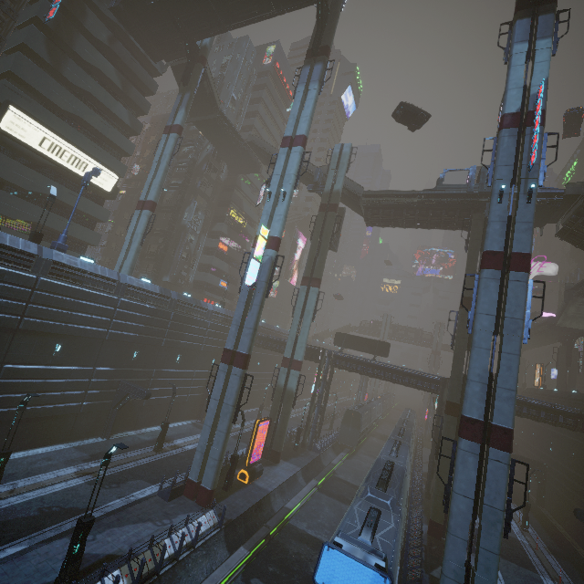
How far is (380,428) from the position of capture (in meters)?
62.8

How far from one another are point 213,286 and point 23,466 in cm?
3374

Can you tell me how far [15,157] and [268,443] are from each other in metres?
36.7

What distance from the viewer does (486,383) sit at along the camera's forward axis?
14.8 metres

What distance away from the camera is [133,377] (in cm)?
2738

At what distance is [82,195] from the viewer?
108 feet

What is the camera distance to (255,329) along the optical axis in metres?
21.3

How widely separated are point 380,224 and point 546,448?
3569cm

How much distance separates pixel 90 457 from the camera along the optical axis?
2178cm

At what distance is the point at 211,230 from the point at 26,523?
138 ft

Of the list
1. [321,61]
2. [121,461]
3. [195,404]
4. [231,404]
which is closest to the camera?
[231,404]

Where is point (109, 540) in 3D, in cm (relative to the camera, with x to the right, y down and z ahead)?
(-920, 1251, 1469)

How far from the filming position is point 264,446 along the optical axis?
1015 inches

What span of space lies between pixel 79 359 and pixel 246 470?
16.0 meters

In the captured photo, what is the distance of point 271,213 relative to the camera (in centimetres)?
2328

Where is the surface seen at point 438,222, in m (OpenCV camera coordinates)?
(15.80, -7.53, 31.50)

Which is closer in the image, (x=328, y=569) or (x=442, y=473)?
(x=328, y=569)

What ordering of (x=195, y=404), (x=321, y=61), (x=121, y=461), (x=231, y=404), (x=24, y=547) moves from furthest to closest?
(x=195, y=404)
(x=321, y=61)
(x=121, y=461)
(x=231, y=404)
(x=24, y=547)

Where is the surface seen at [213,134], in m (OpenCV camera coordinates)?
(-11.52, -22.98, 42.62)

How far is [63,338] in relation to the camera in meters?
21.8

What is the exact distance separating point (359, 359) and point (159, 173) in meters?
30.2

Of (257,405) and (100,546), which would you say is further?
(257,405)

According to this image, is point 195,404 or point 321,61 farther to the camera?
point 195,404
